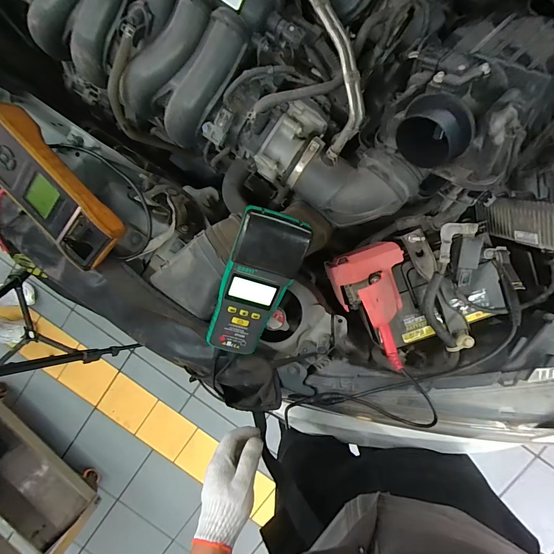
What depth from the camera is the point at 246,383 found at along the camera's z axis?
579mm

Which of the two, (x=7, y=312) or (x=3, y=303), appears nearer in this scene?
(x=3, y=303)

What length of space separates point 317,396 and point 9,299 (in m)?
1.155

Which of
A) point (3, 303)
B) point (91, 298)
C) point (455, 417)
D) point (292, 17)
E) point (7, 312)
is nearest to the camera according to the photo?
point (292, 17)

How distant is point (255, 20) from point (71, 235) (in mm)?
388

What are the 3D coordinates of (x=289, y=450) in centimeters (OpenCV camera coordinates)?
(2.6, 38.3, 74.1)

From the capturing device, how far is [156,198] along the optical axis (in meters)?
0.526

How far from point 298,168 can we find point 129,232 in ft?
0.956

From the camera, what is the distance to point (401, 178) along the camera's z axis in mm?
444

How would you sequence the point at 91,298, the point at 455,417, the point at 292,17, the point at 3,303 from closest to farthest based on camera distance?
the point at 292,17 → the point at 455,417 → the point at 91,298 → the point at 3,303

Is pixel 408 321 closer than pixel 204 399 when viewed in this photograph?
Yes

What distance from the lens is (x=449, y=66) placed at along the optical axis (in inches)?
13.49

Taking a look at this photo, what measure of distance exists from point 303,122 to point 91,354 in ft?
2.817

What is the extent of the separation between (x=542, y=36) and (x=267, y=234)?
35.2cm

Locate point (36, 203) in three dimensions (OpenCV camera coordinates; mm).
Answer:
(-364, -111, 485)

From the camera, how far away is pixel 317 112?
46.1 cm

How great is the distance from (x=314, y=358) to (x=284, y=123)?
35.1 cm

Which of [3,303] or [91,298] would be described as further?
[3,303]

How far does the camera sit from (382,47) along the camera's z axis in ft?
1.328

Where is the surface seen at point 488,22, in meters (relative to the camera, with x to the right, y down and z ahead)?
(0.235, -0.284, 0.394)

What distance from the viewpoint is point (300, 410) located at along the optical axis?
0.712 m

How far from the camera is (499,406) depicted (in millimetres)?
488

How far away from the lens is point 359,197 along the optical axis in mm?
463
